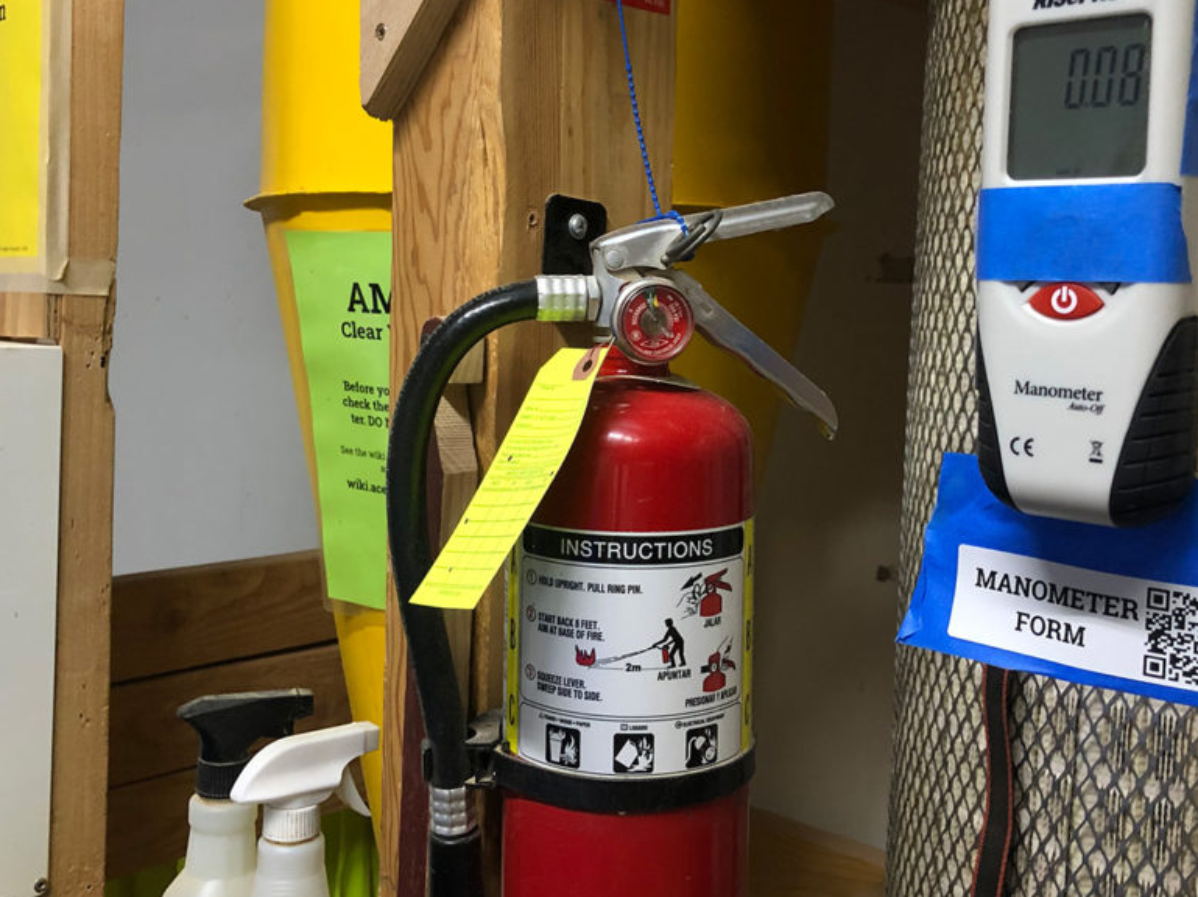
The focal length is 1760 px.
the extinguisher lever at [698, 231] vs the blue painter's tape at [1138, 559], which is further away the extinguisher lever
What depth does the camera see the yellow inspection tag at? roughly 75.7cm
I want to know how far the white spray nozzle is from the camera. roughly 87.0cm
